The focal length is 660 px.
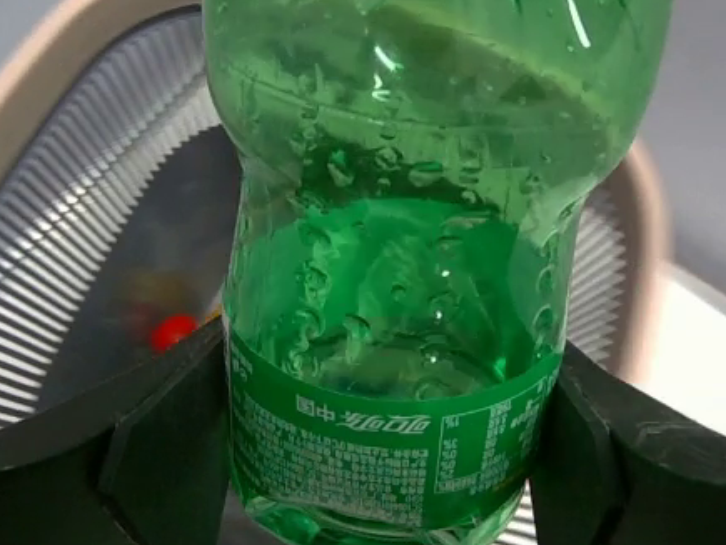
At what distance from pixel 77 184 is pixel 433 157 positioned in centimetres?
23.1

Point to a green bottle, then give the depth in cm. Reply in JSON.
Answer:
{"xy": [419, 185], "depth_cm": 10.2}

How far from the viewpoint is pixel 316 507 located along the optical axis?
0.113 m

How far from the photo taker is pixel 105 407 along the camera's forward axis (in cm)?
9.3

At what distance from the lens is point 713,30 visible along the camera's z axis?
37.5 centimetres

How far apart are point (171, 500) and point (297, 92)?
66mm

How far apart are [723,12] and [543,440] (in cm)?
35.5

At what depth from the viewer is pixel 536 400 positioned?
0.110m

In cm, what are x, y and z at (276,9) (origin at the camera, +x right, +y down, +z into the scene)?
(-1.3, -4.1, 10.2)

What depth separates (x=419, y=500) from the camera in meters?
0.108

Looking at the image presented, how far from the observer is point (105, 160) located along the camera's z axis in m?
0.300

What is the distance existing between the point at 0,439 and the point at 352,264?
5.3 centimetres

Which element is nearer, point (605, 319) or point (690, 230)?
point (605, 319)

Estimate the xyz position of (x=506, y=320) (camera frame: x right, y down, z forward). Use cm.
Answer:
(2.3, 0.8, 10.6)

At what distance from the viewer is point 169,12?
274mm

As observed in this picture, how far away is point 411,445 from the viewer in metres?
0.104

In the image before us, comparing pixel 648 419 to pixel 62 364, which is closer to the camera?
pixel 648 419

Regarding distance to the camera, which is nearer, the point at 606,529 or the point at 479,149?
the point at 606,529
